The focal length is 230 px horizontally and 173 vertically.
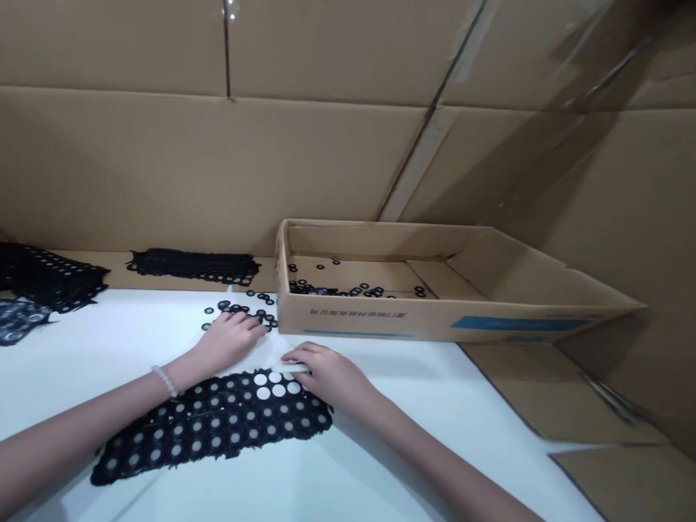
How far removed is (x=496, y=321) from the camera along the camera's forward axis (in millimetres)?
439

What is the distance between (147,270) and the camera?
1.412ft

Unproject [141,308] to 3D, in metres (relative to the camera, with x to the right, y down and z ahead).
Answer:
(-0.391, 0.127, 0.341)

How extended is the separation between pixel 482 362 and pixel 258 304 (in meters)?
0.398

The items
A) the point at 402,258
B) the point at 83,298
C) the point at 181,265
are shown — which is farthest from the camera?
the point at 402,258

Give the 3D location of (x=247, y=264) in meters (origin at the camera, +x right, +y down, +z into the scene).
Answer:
(-0.254, 0.012, 0.551)

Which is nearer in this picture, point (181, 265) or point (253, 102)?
point (253, 102)

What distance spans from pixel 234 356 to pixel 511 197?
72.3 centimetres

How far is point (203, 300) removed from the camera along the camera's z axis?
0.409 metres

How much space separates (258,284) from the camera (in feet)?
1.618

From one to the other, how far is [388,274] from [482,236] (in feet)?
0.817

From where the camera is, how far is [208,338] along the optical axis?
0.292m

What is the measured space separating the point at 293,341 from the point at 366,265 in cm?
34.0

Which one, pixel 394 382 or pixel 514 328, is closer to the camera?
pixel 394 382

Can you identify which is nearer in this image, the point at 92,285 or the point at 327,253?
the point at 92,285

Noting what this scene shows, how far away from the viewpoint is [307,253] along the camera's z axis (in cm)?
60.5

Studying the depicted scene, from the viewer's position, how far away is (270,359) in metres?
0.348

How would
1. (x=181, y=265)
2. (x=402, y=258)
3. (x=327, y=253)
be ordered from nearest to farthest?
(x=181, y=265) < (x=327, y=253) < (x=402, y=258)

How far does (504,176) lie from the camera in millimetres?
632

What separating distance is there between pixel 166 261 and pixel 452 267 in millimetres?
745

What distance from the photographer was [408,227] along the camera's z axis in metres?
0.636

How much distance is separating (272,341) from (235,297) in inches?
5.72

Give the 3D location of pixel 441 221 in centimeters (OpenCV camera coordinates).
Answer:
(22.5, -13.6, 70.7)
